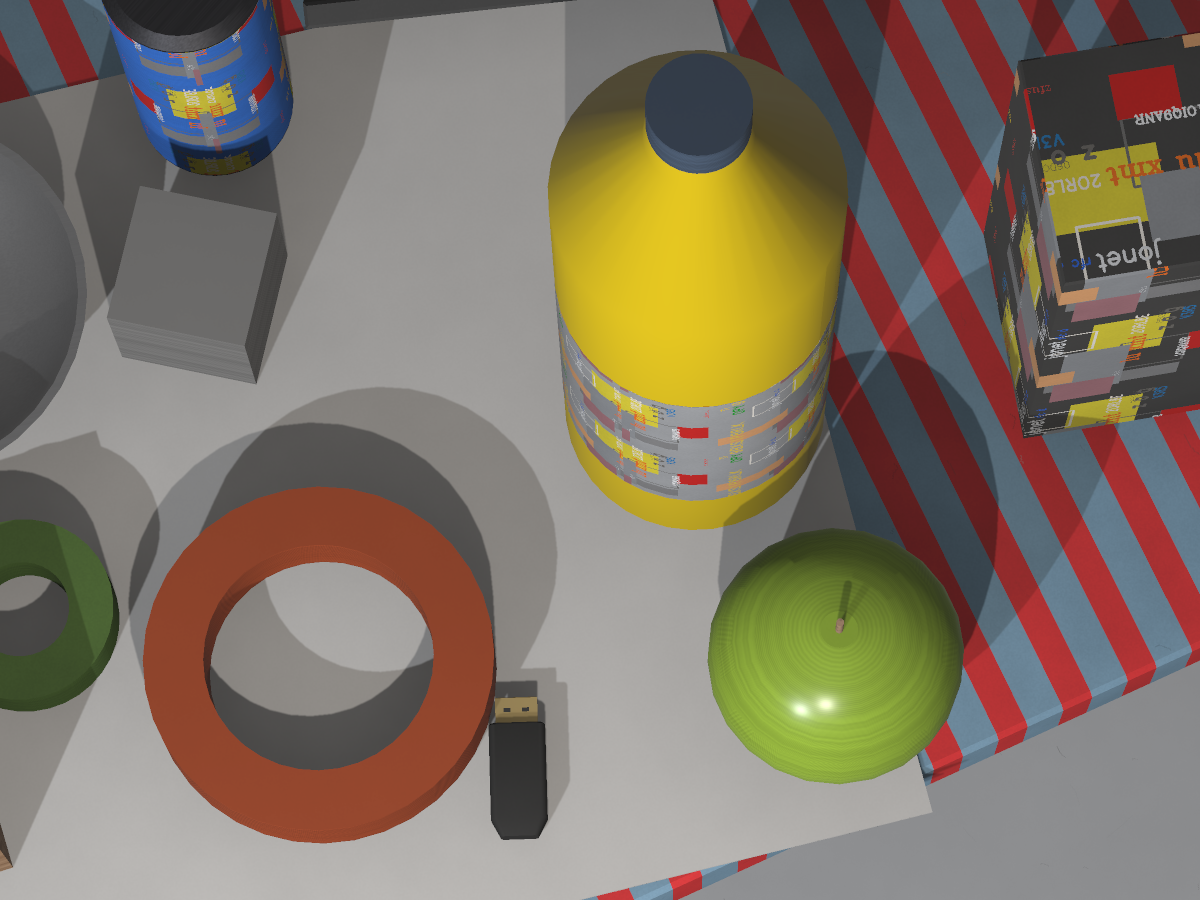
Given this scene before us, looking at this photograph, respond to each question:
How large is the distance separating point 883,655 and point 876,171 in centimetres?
20.2

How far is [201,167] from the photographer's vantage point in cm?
166.9

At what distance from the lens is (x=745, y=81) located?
135.9cm

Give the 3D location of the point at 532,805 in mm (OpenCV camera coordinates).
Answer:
(-22, 117, 1613)

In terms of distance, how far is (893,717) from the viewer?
1563 millimetres

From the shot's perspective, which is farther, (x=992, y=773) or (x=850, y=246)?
(x=992, y=773)

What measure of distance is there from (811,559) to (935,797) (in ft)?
2.913

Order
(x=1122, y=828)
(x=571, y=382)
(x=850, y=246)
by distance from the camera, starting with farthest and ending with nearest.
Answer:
1. (x=1122, y=828)
2. (x=850, y=246)
3. (x=571, y=382)

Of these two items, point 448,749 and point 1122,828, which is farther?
point 1122,828

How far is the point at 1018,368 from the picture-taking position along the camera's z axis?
5.363ft

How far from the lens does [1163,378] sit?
5.275 feet

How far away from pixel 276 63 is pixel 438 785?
24.5cm

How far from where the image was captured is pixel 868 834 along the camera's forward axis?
2.439m

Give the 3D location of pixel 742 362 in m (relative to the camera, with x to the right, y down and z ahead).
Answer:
(0.042, -0.026, 1.456)

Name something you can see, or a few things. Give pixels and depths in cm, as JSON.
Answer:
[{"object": "plug", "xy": [518, 769], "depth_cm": 161.6}, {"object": "cube", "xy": [197, 284], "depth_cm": 162.3}]

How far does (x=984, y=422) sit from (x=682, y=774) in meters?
0.159

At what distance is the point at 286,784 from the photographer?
160.2 centimetres

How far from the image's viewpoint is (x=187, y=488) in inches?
65.09
